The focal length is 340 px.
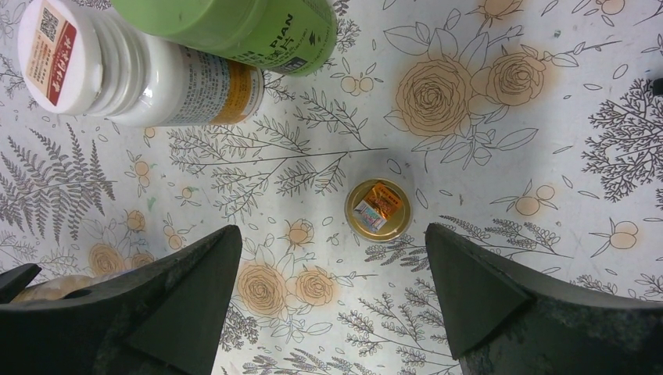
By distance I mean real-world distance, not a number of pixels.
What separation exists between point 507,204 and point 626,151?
0.194 ft

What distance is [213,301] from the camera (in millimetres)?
118

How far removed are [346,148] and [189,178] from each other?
0.390 ft

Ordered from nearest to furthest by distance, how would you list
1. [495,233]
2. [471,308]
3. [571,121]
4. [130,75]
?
[471,308], [130,75], [571,121], [495,233]

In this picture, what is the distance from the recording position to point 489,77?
0.574 ft

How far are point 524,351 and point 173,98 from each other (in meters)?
0.151

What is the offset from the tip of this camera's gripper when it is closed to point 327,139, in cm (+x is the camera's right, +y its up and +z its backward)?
(-0.3, 5.0, -5.7)

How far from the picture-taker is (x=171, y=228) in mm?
256

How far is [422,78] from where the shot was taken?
184mm

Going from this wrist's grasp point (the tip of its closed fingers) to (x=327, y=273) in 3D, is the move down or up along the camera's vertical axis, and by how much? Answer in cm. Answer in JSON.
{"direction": "down", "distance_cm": 3.6}

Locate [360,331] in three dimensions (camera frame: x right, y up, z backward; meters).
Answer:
(0.017, -0.094, -0.226)

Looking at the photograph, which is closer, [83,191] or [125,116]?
[125,116]

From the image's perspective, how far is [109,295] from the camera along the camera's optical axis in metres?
0.073

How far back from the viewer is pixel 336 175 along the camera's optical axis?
0.687ft

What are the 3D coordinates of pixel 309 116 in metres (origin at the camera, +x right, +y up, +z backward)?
(-0.016, 0.046, -0.207)

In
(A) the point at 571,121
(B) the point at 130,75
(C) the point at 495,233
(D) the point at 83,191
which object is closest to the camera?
(B) the point at 130,75

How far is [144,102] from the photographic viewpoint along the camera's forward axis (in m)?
0.136

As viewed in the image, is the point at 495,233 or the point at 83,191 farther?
the point at 83,191

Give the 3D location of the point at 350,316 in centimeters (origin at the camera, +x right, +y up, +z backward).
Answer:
(1.1, -8.4, -22.6)

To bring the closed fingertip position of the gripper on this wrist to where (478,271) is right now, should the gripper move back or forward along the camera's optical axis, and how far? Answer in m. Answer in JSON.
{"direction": "back", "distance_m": 0.052}

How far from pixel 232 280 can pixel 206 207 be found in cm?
11.5

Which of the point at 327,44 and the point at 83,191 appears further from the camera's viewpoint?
the point at 83,191

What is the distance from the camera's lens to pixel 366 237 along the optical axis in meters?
0.196

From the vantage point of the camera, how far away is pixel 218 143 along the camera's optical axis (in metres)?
0.230

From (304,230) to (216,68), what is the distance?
111 mm

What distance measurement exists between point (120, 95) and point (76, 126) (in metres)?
0.187

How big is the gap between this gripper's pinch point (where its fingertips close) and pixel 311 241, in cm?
7.7
